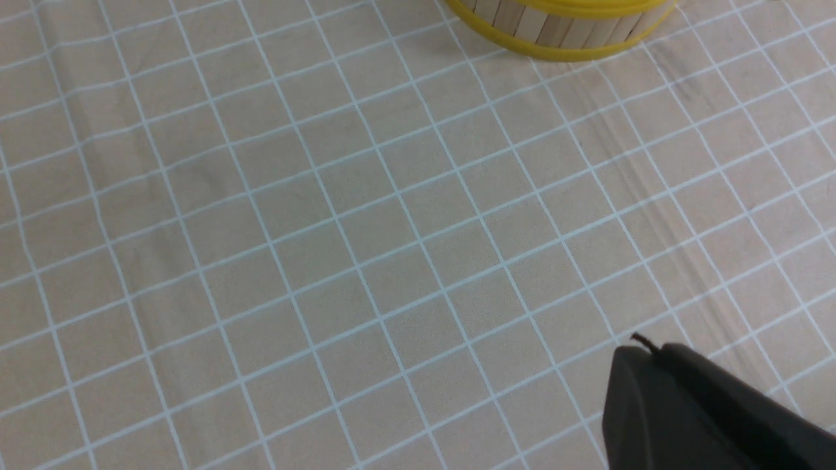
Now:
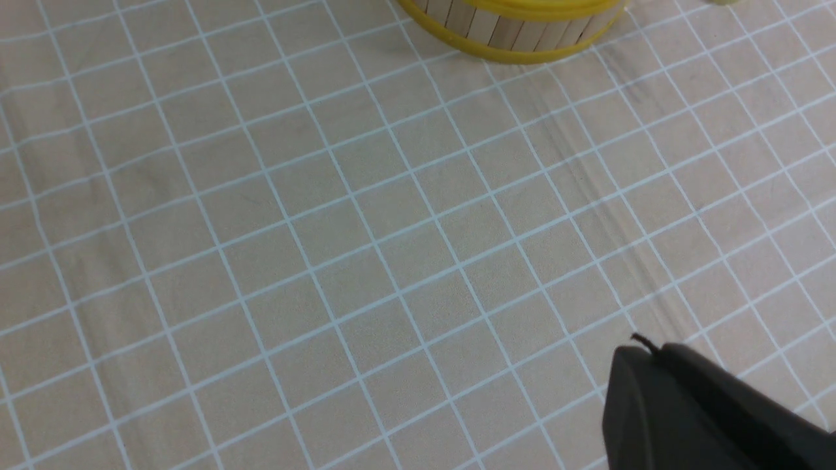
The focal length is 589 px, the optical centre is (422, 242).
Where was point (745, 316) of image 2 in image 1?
[798, 319]
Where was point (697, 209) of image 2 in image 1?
[749, 209]
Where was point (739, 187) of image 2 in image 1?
[793, 186]
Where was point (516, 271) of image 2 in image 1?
[562, 271]
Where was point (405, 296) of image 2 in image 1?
[449, 293]
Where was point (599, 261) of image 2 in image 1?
[647, 261]
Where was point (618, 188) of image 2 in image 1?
[667, 187]
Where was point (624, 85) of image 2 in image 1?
[674, 82]
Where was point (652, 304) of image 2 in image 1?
[701, 305]
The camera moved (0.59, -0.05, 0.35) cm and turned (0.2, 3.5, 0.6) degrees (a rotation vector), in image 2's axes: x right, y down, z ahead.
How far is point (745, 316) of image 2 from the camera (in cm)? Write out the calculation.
Same point in image 1: (798, 319)
Lens distortion: small
Without the rotation = (798, 319) rotated by (-0.2, -3.5, -0.6) degrees = (750, 315)
Parallax in x = 750 - 745 = 5 px, too small to triangulate
Depth: about 45.5 cm
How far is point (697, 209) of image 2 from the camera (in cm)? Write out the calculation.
Same point in image 1: (749, 209)
Lens distortion: small
Without the rotation = (749, 209) rotated by (-0.2, -3.5, -0.6) degrees = (703, 209)
Parallax in x = 703 - 697 = 6 px, too small to triangulate
Depth: about 47.8 cm
